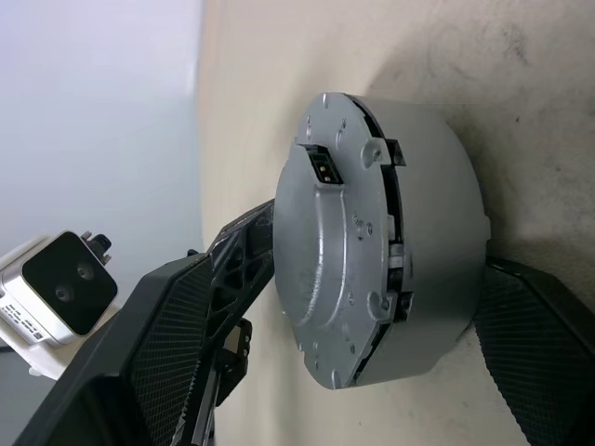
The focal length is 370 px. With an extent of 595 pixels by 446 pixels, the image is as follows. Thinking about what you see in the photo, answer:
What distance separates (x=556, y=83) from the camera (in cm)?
8.0

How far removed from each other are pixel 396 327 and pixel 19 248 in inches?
6.82

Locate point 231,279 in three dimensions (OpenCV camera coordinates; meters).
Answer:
(-0.026, 0.023, 0.150)

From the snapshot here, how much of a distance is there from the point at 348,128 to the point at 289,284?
0.181 feet

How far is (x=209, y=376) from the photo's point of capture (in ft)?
0.544

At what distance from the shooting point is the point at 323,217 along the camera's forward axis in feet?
0.296

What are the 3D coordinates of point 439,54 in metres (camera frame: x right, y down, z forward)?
(0.045, -0.053, 0.113)

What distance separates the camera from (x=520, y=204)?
0.295 ft

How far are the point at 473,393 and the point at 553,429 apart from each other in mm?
37

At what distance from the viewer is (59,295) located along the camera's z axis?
0.160 m

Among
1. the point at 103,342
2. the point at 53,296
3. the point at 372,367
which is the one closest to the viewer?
the point at 103,342

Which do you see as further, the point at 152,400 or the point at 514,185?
the point at 514,185

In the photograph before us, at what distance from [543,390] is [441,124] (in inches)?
2.34

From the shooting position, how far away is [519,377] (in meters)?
0.074

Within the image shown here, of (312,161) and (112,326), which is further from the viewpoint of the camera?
(312,161)

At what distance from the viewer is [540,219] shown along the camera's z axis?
0.085 m

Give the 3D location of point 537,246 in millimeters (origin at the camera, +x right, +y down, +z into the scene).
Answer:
(58, 5, 87)

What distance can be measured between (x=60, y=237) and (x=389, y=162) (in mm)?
161

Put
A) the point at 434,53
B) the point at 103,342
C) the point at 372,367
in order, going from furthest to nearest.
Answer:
1. the point at 434,53
2. the point at 372,367
3. the point at 103,342

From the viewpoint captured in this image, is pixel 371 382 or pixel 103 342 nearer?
pixel 103 342

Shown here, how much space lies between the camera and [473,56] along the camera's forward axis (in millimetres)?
101

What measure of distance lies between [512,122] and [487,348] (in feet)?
0.181

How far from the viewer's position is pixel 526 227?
89 mm
